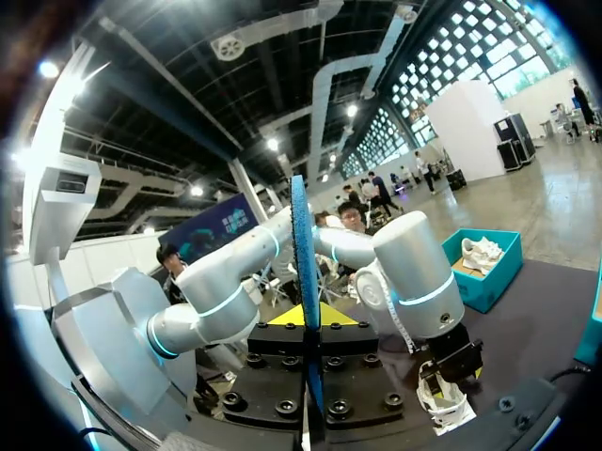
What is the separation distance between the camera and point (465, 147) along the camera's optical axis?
3940 millimetres

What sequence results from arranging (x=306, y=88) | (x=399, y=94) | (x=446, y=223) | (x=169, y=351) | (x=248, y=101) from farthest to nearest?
(x=399, y=94) → (x=306, y=88) → (x=248, y=101) → (x=446, y=223) → (x=169, y=351)

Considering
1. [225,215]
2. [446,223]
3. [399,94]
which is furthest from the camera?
[399,94]

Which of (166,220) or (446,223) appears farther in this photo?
(166,220)

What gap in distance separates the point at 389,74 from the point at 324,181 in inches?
196.10

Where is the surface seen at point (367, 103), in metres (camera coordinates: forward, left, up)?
(6.396, -2.076, 4.983)

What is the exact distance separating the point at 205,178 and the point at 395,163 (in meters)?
7.091

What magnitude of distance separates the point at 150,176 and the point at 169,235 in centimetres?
514.6

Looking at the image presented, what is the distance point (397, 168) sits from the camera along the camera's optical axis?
22.145 feet

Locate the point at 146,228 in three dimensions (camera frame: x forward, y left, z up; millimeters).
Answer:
(5255, 6071, 81)

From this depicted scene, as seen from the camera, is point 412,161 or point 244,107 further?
point 412,161

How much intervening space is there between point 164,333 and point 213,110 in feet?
18.904

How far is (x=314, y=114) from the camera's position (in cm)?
588.2

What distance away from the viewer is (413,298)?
0.237m

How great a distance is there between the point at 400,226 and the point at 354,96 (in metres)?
7.509

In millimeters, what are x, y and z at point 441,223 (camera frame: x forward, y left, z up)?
(3317, -2502, 155)

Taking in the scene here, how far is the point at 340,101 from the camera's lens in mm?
5942

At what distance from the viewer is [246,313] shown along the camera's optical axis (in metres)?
0.363

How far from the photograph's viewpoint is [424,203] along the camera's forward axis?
210.08 inches

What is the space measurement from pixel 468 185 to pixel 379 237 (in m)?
6.040

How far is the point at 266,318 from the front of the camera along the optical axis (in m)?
3.462

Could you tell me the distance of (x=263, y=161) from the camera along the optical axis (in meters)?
7.098

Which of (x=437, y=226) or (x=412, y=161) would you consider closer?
(x=437, y=226)
